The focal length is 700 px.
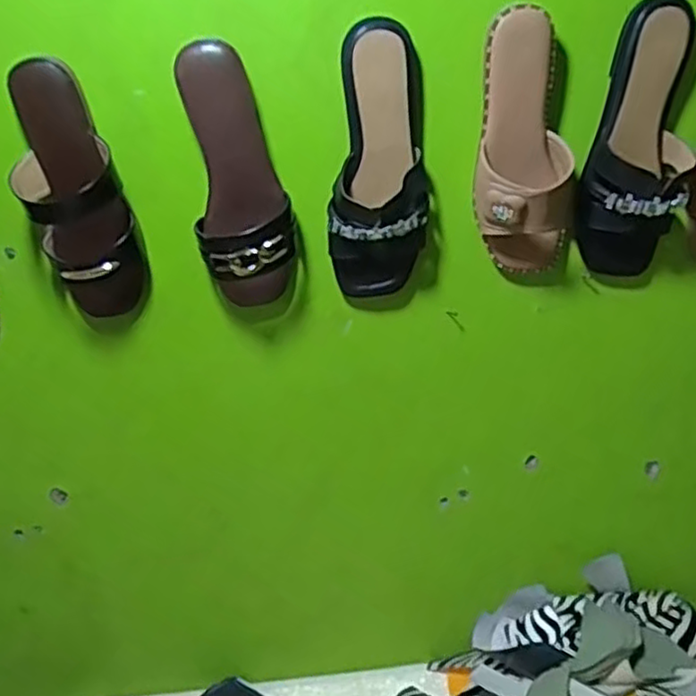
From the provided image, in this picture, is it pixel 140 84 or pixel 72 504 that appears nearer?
pixel 140 84

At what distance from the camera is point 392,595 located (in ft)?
2.979

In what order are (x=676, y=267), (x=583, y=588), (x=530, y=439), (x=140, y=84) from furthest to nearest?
(x=583, y=588) → (x=530, y=439) → (x=676, y=267) → (x=140, y=84)

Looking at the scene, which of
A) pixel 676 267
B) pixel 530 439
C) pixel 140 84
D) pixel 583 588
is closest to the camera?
pixel 140 84

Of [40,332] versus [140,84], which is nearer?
[140,84]

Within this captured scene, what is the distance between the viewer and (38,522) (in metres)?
0.833

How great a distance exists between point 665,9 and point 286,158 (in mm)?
347

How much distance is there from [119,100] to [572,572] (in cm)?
76.9

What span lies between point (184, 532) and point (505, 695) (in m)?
0.424

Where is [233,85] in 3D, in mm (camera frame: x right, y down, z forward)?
(-99, -226, 601)

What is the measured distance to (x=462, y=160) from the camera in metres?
0.673

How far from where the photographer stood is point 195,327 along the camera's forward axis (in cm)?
72.0

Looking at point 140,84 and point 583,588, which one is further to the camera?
point 583,588

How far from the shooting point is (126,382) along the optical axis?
2.518 feet

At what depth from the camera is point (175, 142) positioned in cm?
63.7

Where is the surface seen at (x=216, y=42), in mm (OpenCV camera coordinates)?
(-109, -253, 580)

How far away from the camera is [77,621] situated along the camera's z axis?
90.4 cm

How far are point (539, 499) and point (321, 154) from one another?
1.610 ft

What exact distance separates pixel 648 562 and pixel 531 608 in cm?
16.9

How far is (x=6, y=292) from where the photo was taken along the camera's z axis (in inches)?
27.33

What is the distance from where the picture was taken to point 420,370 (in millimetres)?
767

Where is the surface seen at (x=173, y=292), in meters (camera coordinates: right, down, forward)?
(-0.175, -0.055, 0.700)

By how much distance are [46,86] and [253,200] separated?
0.193m
